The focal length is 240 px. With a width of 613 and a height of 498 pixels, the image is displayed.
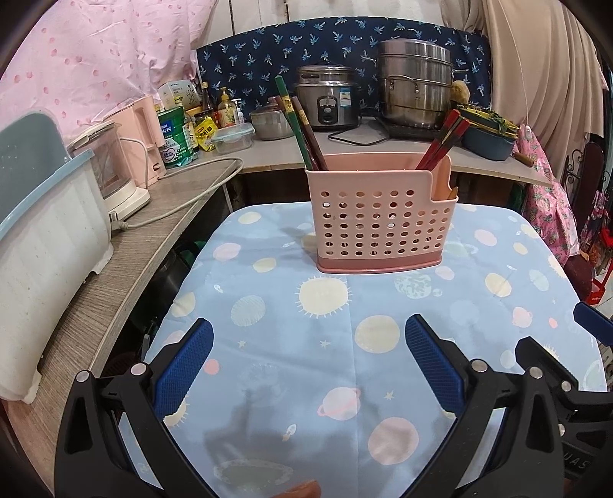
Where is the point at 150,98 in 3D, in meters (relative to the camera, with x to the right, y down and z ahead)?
(-0.391, -0.375, 0.400)

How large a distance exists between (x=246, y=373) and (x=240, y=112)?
1051mm

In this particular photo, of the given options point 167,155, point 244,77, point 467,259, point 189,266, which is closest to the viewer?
point 467,259

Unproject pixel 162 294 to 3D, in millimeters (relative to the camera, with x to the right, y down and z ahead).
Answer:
(-332, 105, 461)

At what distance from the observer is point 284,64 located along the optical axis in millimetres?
841

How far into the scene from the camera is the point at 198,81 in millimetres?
889

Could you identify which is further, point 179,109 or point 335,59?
point 335,59

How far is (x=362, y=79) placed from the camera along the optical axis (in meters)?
0.864

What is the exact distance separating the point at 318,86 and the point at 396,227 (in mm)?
684

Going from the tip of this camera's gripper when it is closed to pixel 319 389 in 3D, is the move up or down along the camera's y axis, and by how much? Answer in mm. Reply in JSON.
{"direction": "down", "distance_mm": 104}

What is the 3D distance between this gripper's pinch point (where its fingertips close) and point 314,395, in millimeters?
127

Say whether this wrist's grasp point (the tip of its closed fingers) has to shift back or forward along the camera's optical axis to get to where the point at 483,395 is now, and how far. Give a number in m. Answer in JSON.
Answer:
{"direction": "back", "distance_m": 0.083}

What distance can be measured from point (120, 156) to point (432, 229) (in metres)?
0.667

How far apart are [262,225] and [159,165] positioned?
409 mm

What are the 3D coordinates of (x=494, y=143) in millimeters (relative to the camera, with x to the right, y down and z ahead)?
(607, -341, 523)

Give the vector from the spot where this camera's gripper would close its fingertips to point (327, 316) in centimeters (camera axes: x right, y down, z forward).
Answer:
(2.4, 4.5, 13.8)

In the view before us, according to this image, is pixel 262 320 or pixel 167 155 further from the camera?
pixel 167 155

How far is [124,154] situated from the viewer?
15.91 inches

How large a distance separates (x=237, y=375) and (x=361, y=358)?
0.133 metres

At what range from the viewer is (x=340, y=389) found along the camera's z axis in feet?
0.653

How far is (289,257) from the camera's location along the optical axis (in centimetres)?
35.3

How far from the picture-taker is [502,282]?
256mm

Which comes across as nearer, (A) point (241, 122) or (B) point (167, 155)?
(B) point (167, 155)

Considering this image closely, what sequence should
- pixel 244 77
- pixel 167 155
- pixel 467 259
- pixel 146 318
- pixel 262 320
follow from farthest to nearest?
pixel 244 77 > pixel 167 155 > pixel 146 318 > pixel 467 259 > pixel 262 320

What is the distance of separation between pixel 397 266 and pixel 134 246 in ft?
1.343

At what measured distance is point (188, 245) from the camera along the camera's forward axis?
0.563 metres

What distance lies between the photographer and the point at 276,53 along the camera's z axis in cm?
80.0
